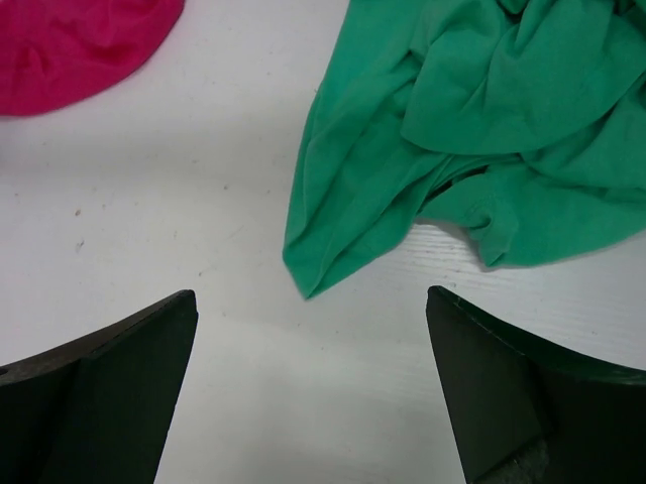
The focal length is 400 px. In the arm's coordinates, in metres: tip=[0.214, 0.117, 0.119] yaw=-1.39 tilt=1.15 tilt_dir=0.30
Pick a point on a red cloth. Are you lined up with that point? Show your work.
Red cloth: at (66, 49)
Spot straight below the gripper: (359, 317)
Error right in the image ≈ -0.238 m
Error up in the image ≈ 0.227 m
Image right, in the arm's axes = (cos(yaw), sin(yaw)) = (cos(-1.39), sin(-1.39)) = (0.180, -0.984)
Image up, in the arm's axes = (-sin(yaw), cos(yaw)) = (0.984, 0.180)
Move = error right * image right + error up * image up = -0.238 * (0.180, -0.984) + 0.227 * (0.984, 0.180) = (0.181, 0.275) m
Goal = tip + move = (0.214, 0.117) + (0.181, 0.275) = (0.395, 0.392) m
Length of the move = sqrt(0.181^2 + 0.275^2) = 0.329 m
Lined up (within 0.02 m)? 0.329 >= 0.02, so no
